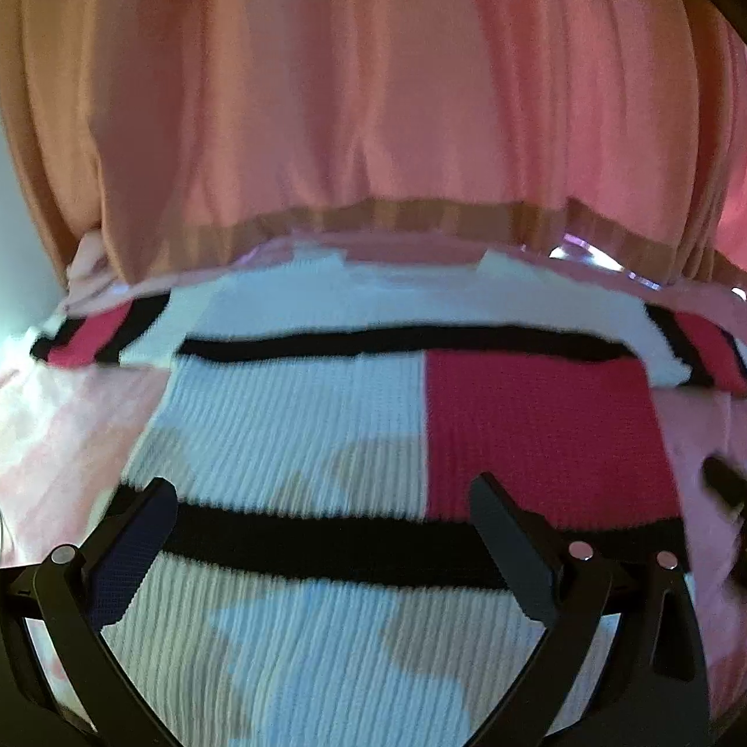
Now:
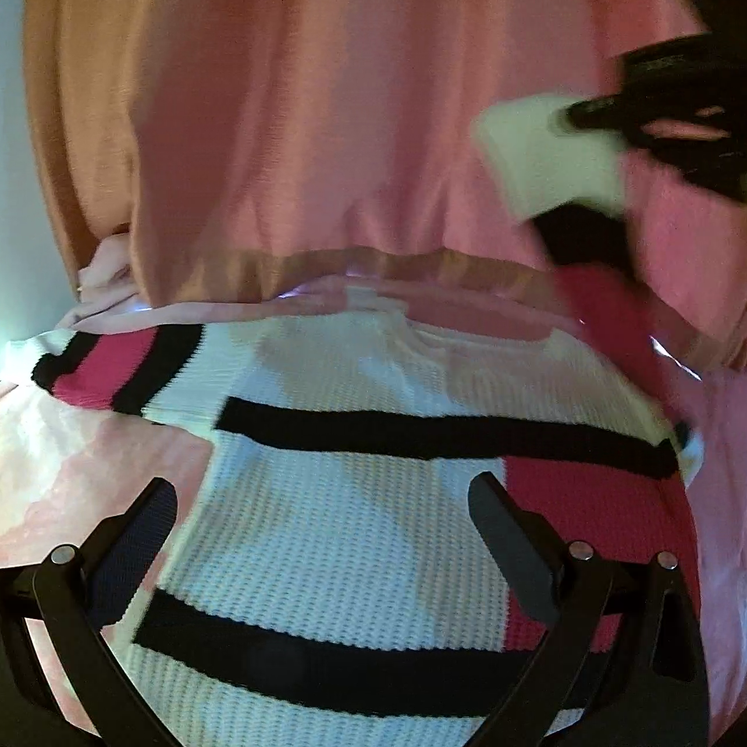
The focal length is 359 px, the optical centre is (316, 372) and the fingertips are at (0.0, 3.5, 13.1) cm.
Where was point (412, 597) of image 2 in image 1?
[328, 471]
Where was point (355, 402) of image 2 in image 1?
[291, 328]
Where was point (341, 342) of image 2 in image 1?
[283, 285]
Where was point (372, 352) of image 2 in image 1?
[310, 289]
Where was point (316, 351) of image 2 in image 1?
[261, 295]
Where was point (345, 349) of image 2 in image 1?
[286, 290]
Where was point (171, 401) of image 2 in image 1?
[142, 349]
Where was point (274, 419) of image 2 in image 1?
[222, 348]
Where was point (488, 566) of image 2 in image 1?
[408, 440]
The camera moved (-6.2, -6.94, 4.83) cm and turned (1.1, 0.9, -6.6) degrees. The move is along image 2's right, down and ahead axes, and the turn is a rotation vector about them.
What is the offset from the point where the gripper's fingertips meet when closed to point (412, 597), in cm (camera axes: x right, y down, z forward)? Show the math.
Same point in image 1: (328, 471)
Lens distortion: too large to triangulate
Estimated depth ≈ 18.6 cm
Right of the camera ≈ 5.9 cm
Down from the camera ≈ 14.0 cm
Offset = (right, down, depth) - fingertips = (5.9, 14.0, 18.6) - (0.0, 3.5, 13.1) = (5.9, 10.5, 5.5) cm
If I closed now, would that point be between the fingertips? no
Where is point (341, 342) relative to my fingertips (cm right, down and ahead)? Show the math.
Same point in image 1: (283, 285)
Lens distortion: small
With the camera's turn undone = (283, 285) rotated by (-1.1, -0.9, 6.6) degrees = (287, 289)
Disparity in x = 287 - 341 = -54 px
Pixels from centre = 287 - 316 = -29 px
Depth = (focal length * move right - pixels from centre * move ahead) / disparity = (359 * (-6.2) - (-29) * 4.83) / (-54) = (-2225.8 - (-140.07)) / (-54) = -2085.73 / (-54) = 38.6 cm
Right of the camera = (x - centre x) * depth / focal length = (341 - 316) * 38.6 / 359 = 2.7 cm
Down from the camera = (y - centre y) * depth / focal length = (342 - 372) * 38.6 / 359 = -3.2 cm
Offset = (right, down, depth) - fingertips = (2.7, -3.2, 38.6) - (0.0, 3.5, 13.1) = (2.7, -6.7, 25.5) cm
If I closed now, would that point be between the fingertips? no
